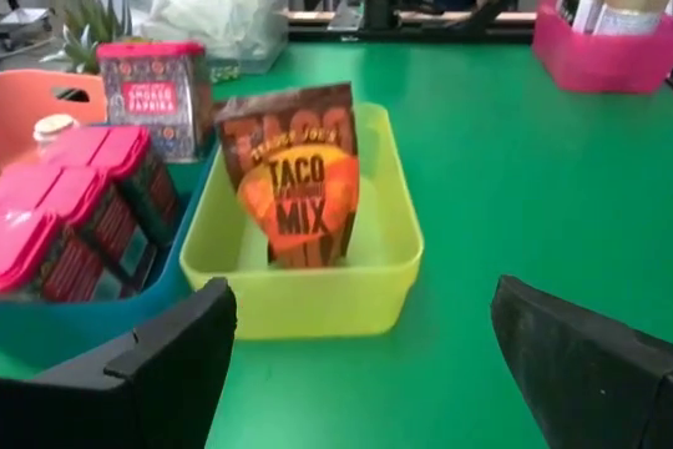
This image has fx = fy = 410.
the brown taco-mix pouch at (299, 176) depth along approach from the gripper tips ... 0.144 m.
hand lateral shift for the brown taco-mix pouch at (299, 176) ... Left: 0.027 m.
